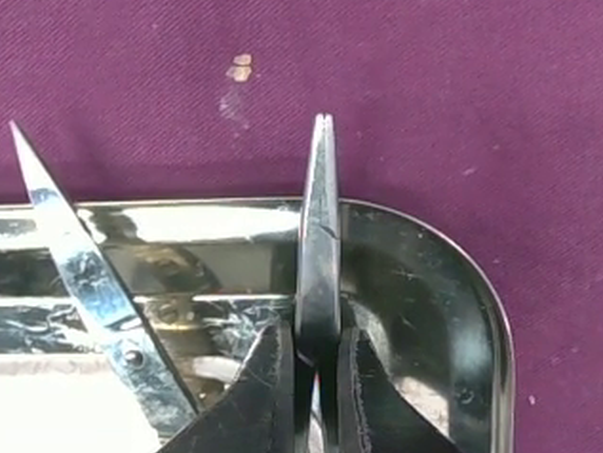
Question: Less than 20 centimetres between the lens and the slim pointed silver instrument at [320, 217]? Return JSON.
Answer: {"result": true}

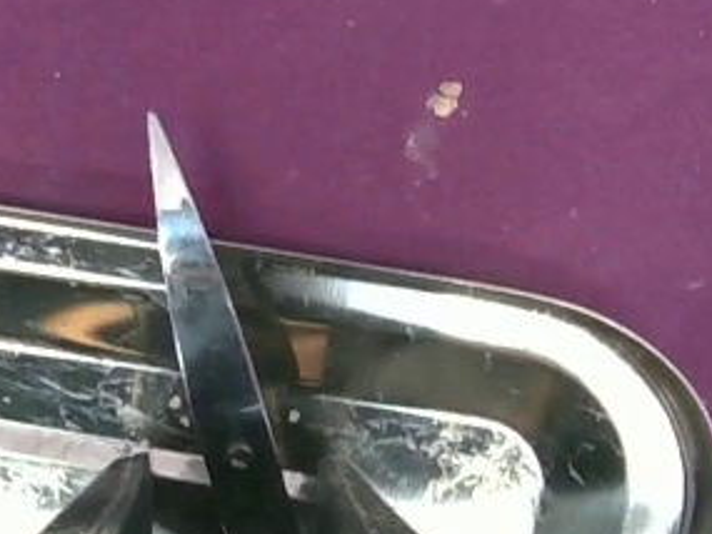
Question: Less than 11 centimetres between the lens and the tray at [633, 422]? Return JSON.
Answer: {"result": false}

